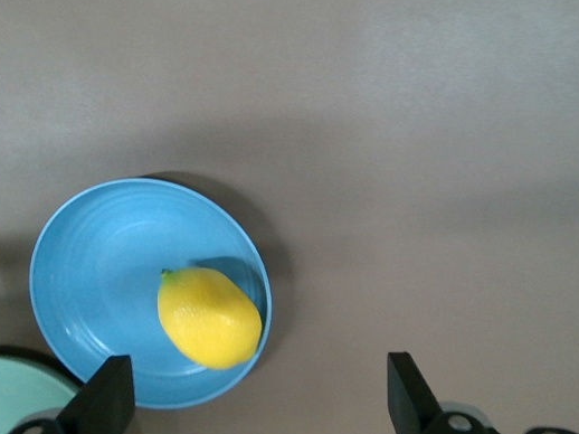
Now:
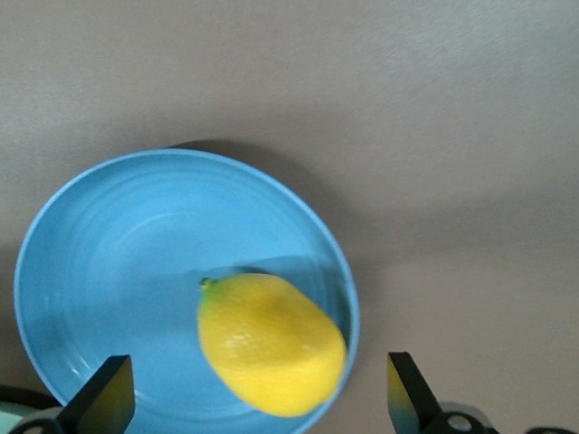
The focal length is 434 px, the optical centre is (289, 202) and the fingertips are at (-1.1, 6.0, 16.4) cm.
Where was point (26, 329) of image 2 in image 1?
[37, 303]
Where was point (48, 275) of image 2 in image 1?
[54, 264]
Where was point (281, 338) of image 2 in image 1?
[212, 312]
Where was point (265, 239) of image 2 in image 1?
[211, 244]
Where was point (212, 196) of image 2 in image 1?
[175, 212]
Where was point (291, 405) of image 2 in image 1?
[219, 360]
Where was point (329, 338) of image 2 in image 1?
[246, 313]
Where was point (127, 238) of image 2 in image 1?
[113, 239]
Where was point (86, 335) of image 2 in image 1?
[79, 308]
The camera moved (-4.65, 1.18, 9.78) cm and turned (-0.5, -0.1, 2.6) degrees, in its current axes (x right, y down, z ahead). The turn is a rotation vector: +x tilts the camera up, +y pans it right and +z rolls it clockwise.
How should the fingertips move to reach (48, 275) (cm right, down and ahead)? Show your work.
Match in image 1: (54, 264)
Lens distortion: small
Corrected for the turn = (54, 264) rotated by (0.5, 0.1, -2.6) degrees = (58, 271)
Shift in x = 58 - 48 = 10 px
Pixels from centre = 58 - 289 = -231 px
Depth = (focal length * move right - pixels from centre * move ahead) / shift = (434 * (-4.65) - (-231) * 9.78) / 10 = (-2018.1 - (-2259.18)) / 10 = 241.08 / 10 = 24.1 cm
Right of the camera: about -13.6 cm
Down from the camera: about 4.1 cm
From the fingertips = (right, down, depth) - fingertips = (-13.6, 4.1, 24.1) - (-1.1, 6.0, 16.4) = (-12.5, -1.9, 7.7) cm
Would the fingertips close on that exact spot? no
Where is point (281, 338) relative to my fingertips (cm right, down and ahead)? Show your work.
Match in image 1: (212, 312)
Lens distortion: small
Corrected for the turn = (212, 312) rotated by (0.5, 0.1, -2.6) degrees = (218, 311)
Shift in x = 218 - 281 = -63 px
Pixels from centre = 218 - 289 = -71 px
Depth = (focal length * move right - pixels from centre * move ahead) / shift = (434 * (-4.65) - (-71) * 9.78) / (-63) = (-2018.1 - (-694.38)) / (-63) = -1323.72 / (-63) = 21.0 cm
Right of the camera = (x - centre x) * depth / focal length = (281 - 289) * 21.0 / 434 = -0.4 cm
Down from the camera = (y - centre y) * depth / focal length = (338 - 202) * 21.0 / 434 = 6.6 cm
From the fingertips = (right, down, depth) - fingertips = (-0.4, 6.6, 21.0) - (-1.1, 6.0, 16.4) = (0.7, 0.6, 4.6) cm
Would the fingertips close on that exact spot? no
